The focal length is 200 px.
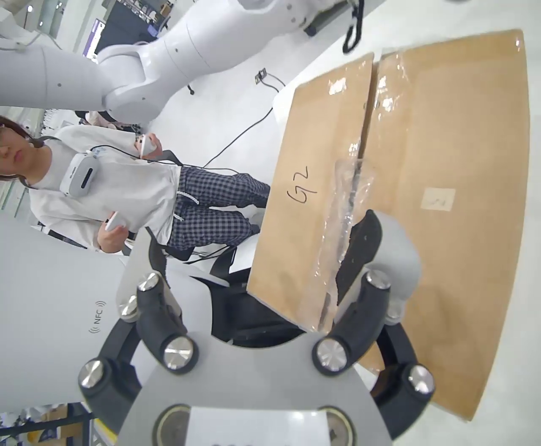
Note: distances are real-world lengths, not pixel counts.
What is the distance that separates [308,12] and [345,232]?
0.295 m

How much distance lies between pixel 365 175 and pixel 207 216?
29.50 inches

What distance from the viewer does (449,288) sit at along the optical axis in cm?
13.3

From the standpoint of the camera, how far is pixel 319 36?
1.351 meters

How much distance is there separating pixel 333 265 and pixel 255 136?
4.854ft

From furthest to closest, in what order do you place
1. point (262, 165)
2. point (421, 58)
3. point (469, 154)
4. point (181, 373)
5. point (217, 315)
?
point (262, 165)
point (217, 315)
point (421, 58)
point (469, 154)
point (181, 373)

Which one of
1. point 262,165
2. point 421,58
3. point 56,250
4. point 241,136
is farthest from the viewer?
point 241,136

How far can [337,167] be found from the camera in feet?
0.721

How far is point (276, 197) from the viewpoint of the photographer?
0.268 metres

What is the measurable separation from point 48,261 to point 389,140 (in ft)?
1.320

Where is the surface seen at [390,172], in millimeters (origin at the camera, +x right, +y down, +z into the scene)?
(118, -40, 179)

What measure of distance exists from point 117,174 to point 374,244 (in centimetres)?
89.1

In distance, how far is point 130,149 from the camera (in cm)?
75.5

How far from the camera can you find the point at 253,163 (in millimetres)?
1460

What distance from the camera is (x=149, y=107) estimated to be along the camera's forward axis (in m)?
0.320

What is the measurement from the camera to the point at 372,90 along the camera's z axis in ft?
0.687

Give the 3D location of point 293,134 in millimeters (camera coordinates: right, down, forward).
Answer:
(43, -112, 275)

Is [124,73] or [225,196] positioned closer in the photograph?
[124,73]

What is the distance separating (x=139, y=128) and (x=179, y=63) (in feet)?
12.800

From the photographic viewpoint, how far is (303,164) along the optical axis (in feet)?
0.829

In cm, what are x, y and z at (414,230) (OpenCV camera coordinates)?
(12.3, 1.2, 15.6)

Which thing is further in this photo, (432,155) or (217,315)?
(217,315)
